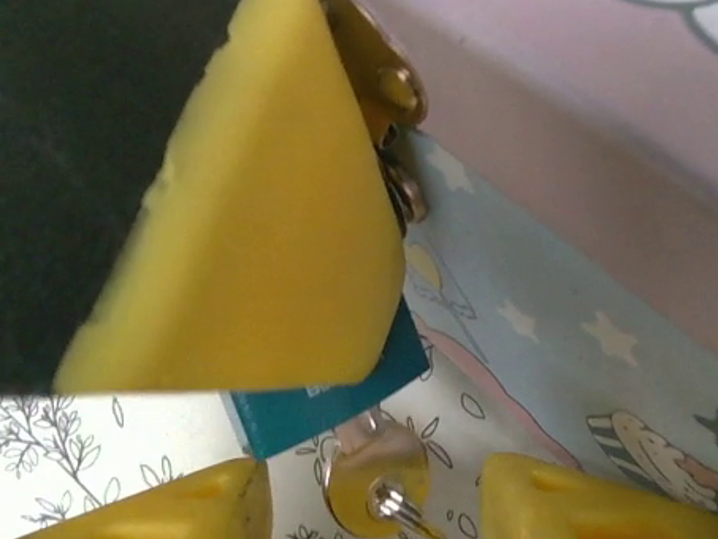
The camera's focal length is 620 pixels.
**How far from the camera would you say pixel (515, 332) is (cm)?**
8 centimeters

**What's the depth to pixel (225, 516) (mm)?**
74 millimeters

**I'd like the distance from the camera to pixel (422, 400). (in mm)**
132 millimeters

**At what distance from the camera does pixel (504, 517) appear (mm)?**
82 millimeters

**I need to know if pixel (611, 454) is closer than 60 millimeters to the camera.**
No

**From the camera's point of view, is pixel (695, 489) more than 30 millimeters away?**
Yes

